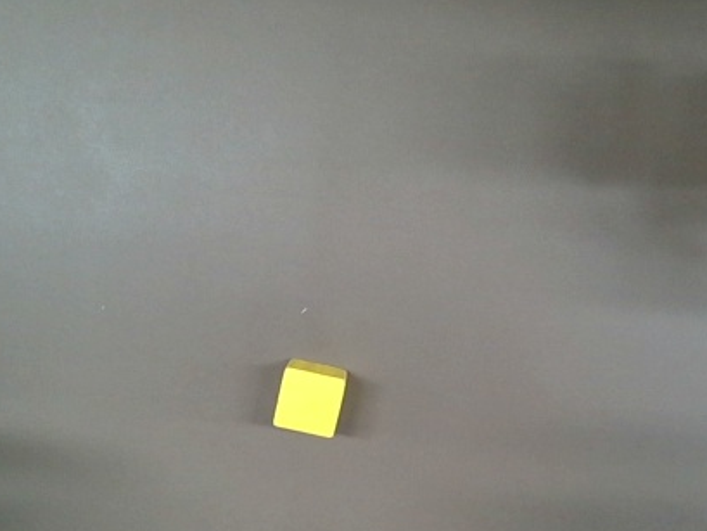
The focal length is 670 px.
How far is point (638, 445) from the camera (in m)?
0.59
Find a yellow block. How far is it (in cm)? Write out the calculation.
Position in the image: (312, 390)
Edge pixels: (281, 391), (341, 404)
Size in the image = sqrt((341 - 281)^2 + (404 - 391)^2) = 61 px
Physical size: about 4.9 cm
Distance = focal length * physical size / size in the image = 670 * 4.9 / 61 = 53.8 cm
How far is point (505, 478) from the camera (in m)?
0.60
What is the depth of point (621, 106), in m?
0.55
